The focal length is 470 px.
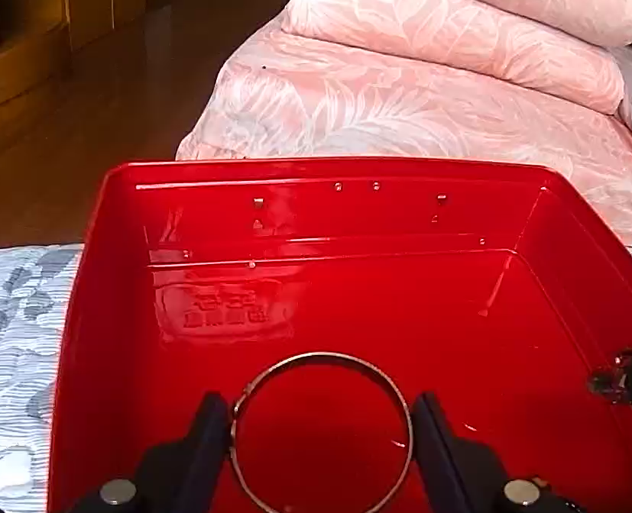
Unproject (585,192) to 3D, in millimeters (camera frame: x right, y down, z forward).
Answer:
(388, -99, 599)

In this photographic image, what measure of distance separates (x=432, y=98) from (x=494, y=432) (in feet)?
1.84

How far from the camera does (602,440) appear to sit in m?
0.19

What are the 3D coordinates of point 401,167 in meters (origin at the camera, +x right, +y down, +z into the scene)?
(0.045, -0.047, 0.241)

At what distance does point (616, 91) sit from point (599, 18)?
155 mm

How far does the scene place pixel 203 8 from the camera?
2708mm

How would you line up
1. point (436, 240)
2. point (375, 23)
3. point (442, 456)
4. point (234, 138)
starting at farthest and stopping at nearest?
point (375, 23) > point (234, 138) > point (436, 240) > point (442, 456)

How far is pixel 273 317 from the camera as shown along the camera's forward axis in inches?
9.19

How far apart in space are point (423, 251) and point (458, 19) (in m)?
0.59

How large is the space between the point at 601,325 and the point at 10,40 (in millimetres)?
2011

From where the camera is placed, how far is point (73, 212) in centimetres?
105.8

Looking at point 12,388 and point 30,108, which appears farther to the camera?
point 30,108

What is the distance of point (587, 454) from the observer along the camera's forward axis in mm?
187

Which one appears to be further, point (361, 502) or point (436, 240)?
point (436, 240)

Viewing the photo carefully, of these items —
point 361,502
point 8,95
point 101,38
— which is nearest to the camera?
point 361,502

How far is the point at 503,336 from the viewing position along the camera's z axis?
0.792 ft

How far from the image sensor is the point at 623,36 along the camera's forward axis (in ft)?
2.09

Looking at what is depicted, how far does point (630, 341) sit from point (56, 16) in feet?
7.35

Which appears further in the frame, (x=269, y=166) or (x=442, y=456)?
(x=269, y=166)

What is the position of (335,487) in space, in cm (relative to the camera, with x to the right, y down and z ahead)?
(0.8, 9.1, 17.0)

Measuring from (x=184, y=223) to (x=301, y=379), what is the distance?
98 millimetres

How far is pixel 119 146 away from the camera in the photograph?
130.9 cm

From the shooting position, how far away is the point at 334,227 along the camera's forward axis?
25.6 cm
